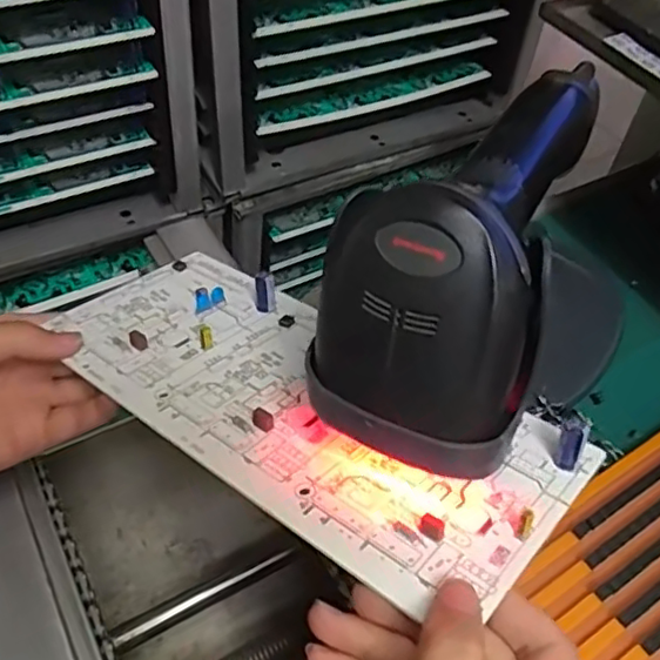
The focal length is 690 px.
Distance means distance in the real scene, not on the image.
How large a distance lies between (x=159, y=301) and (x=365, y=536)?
7.30 inches

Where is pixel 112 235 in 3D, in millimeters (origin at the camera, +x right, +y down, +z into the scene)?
(-168, -73, 531)

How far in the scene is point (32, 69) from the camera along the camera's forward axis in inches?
16.12

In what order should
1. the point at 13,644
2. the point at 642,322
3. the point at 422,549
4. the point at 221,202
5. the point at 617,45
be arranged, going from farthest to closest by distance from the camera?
the point at 221,202 → the point at 642,322 → the point at 617,45 → the point at 13,644 → the point at 422,549

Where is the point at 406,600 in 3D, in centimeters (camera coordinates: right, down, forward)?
(2.5, 8.9, 22.7)

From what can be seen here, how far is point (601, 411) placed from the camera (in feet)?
1.337

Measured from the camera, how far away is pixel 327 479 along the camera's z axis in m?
0.268

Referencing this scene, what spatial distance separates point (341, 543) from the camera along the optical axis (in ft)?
0.801

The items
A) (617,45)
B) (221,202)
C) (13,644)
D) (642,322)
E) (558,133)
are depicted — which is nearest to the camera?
(558,133)

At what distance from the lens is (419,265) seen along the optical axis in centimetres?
20.2

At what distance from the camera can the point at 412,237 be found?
204 mm

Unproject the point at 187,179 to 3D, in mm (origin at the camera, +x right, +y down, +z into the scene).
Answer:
(-111, -117, 536)

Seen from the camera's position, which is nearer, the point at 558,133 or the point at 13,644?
the point at 558,133

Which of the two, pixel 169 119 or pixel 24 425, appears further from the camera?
pixel 169 119

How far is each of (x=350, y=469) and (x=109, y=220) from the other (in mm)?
352

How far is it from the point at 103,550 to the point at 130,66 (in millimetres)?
314

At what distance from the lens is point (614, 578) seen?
0.330 metres

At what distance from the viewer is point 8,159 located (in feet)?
1.514

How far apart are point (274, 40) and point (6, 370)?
0.320 m

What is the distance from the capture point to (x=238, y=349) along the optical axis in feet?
1.097

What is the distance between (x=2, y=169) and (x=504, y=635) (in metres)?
0.423

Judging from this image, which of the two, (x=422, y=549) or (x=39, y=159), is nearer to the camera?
(x=422, y=549)
